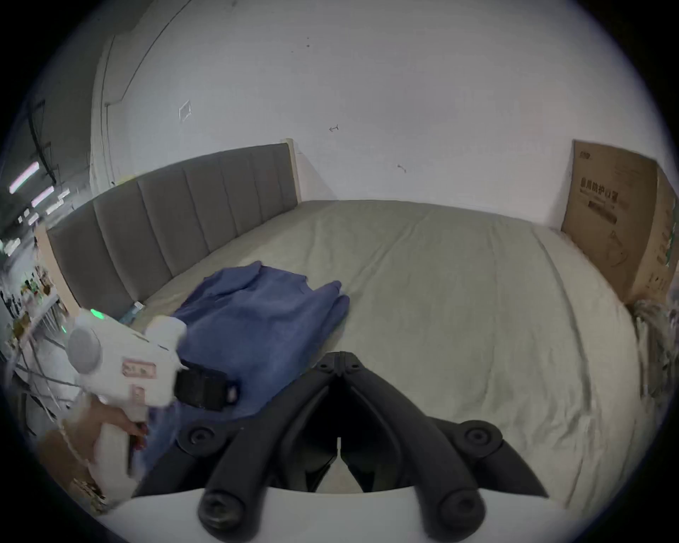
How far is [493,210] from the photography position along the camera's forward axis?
0.755m

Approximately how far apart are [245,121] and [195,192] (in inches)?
32.38

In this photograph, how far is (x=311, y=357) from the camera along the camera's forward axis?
26.0 cm

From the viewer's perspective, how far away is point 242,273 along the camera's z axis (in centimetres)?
45.3

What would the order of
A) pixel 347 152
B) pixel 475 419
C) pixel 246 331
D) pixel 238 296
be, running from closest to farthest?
pixel 475 419
pixel 246 331
pixel 238 296
pixel 347 152

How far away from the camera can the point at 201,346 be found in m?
0.277

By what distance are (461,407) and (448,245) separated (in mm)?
436

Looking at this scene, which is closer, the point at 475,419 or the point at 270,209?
the point at 475,419

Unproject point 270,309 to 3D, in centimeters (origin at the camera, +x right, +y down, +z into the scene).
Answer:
(-12.7, 6.9, 35.1)

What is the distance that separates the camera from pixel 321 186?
1.056m

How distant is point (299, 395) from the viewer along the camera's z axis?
0.227ft

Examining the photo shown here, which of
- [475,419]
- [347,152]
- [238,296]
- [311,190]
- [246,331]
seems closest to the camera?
[475,419]

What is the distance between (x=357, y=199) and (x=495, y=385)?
39.28 inches

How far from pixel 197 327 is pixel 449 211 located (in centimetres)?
94.7

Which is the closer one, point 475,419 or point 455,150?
point 475,419

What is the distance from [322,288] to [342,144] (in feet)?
2.830

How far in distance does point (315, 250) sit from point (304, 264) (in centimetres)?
7.6

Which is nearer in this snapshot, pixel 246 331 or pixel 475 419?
pixel 475 419

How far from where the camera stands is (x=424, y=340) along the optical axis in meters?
0.267

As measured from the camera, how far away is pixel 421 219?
2.245 ft

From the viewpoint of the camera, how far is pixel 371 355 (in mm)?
259

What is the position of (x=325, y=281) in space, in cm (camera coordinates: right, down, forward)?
(-2.8, 2.0, 41.3)

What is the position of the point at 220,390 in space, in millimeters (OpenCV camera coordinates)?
(-136, 135, 177)
